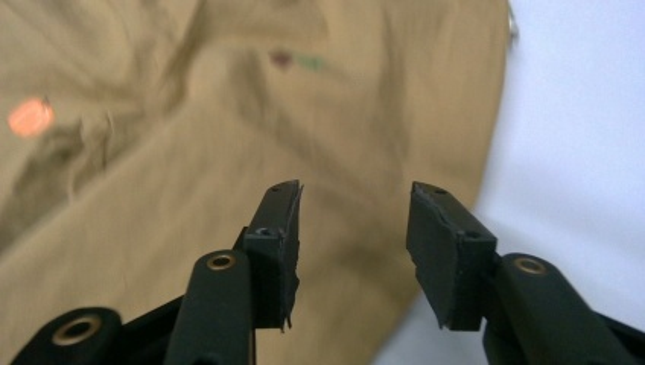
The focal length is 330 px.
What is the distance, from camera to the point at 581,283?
0.122 m

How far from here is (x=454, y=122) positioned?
0.155m

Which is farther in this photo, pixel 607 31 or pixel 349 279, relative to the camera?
pixel 607 31

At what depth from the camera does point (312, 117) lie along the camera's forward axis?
161mm

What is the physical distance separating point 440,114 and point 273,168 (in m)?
0.082

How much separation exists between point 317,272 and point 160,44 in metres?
0.153

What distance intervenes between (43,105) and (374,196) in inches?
7.66

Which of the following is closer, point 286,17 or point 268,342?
point 268,342

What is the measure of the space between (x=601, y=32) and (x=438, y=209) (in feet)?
0.553

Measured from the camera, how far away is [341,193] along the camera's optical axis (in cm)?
13.8

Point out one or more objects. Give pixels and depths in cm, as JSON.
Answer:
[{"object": "blurred tan cloth", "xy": [228, 137], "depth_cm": 16.1}]

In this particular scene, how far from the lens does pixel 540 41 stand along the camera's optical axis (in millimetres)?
173

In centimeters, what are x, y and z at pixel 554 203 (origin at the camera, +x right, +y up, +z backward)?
(9.6, -0.9, -13.6)

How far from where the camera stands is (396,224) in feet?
0.435

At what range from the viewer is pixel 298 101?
0.166 meters

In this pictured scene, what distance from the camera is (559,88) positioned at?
0.159 metres

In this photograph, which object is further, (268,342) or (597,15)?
(597,15)

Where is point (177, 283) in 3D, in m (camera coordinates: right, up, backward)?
(-0.056, -0.039, -0.128)
